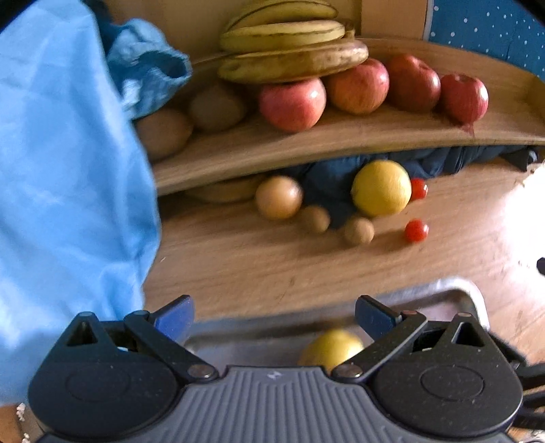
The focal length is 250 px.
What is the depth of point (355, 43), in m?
0.16
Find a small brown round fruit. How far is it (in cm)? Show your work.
Pixel: (279, 197)
Edge pixels: (255, 197), (302, 197)
Size in pixels = 302 - 255 = 47 px
True size: about 4.6 cm
Distance = focal length * true size / size in pixels = 250 * 4.6 / 47 = 24.5 cm
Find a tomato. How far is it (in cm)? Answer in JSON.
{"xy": [417, 229], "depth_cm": 21.5}
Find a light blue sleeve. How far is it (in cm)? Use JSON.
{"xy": [80, 225], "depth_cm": 16.8}
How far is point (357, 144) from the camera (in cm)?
21.3
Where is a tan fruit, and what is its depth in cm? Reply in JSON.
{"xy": [322, 59], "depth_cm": 15.8}
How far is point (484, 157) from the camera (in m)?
0.25
